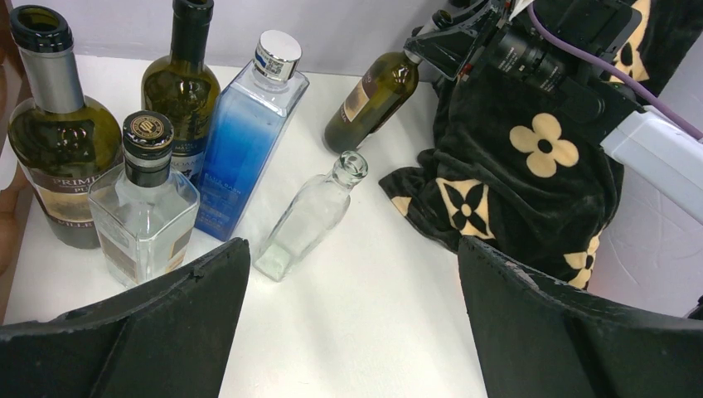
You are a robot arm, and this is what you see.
**How much more forward travel do the fingers need to be level with the dark bottle near (179, 82)?**
22.0 cm.

**How much approach distance remains between the fingertips and the wine bottle near (65, 134)?**
13.3 cm.

**Test item: indicate whether the wine bottle near (65, 134) is located left or right of the gripper.**
Left.

**Lateral offset direction of the dark bottle near (179, 82) relative to the TCP: left or right?**
Left.

